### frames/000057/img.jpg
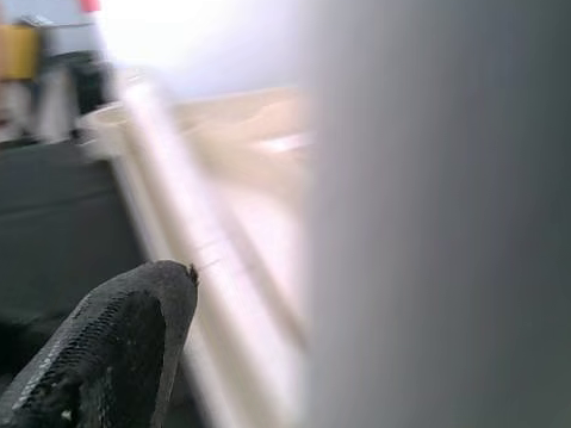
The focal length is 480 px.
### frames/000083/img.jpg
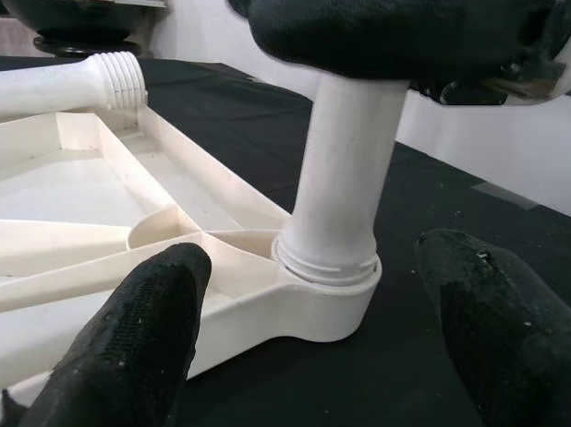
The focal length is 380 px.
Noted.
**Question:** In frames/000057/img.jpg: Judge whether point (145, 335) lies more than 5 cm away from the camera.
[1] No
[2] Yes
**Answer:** [2]

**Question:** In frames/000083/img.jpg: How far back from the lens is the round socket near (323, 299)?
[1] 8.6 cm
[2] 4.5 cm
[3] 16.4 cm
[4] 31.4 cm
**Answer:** [3]

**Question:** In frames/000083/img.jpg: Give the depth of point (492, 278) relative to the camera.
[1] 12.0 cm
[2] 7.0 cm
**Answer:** [2]

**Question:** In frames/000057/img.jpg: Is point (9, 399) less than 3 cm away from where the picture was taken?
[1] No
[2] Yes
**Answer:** [1]

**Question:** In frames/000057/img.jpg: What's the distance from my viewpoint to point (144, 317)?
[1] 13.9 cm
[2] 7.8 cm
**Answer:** [2]

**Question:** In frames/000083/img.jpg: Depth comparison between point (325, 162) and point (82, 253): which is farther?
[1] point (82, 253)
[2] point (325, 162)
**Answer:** [1]

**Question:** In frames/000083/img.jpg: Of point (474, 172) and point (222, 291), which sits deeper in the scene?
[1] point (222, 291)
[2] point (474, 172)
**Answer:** [2]

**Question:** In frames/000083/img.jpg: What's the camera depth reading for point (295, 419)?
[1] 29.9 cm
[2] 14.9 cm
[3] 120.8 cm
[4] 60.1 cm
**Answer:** [2]

